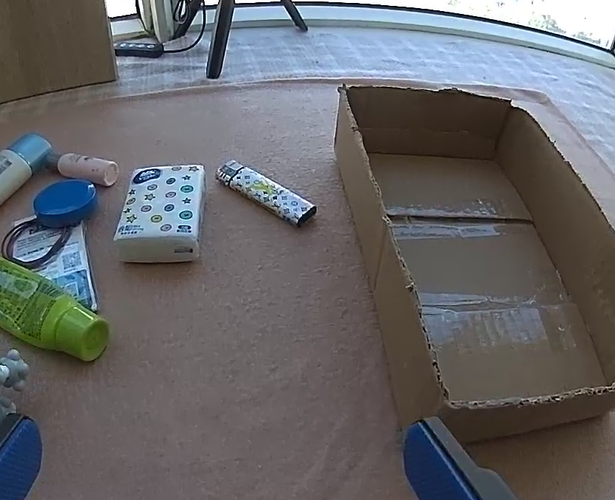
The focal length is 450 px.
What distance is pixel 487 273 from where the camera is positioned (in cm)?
30.9

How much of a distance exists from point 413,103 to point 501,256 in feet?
0.464

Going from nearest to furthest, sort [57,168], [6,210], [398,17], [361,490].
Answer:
1. [361,490]
2. [6,210]
3. [57,168]
4. [398,17]

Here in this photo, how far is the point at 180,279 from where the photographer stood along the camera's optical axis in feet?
0.938

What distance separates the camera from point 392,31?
2.067 feet

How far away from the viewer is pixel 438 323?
27.5cm

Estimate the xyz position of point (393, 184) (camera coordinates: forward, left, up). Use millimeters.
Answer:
(361, -70, 53)

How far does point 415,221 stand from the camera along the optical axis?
13.16 inches

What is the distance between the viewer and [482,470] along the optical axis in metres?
0.082

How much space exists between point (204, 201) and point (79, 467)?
0.200 m

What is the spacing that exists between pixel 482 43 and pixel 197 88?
48.5cm

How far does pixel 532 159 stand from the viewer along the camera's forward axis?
352mm

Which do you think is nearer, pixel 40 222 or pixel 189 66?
pixel 40 222

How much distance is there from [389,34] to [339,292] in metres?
0.485

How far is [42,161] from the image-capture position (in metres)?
0.341

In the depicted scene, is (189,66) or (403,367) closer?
(403,367)

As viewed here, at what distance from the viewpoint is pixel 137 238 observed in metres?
0.272

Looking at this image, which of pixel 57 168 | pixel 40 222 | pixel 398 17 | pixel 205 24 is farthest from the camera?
pixel 398 17

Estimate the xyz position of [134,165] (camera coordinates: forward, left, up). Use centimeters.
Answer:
(36.2, 14.4, 7.4)

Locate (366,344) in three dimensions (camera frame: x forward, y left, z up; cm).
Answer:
(26.7, -3.6, -5.6)

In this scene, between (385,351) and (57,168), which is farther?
(57,168)

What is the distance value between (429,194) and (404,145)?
0.055m

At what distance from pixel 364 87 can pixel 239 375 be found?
0.780 ft
